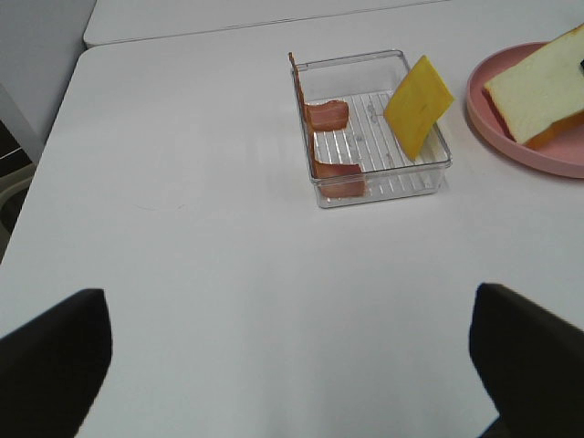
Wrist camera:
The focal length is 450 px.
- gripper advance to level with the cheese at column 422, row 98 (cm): 37.0
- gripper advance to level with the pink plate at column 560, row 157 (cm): 34.3
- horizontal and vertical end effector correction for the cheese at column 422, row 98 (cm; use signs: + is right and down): [14.2, -0.4]
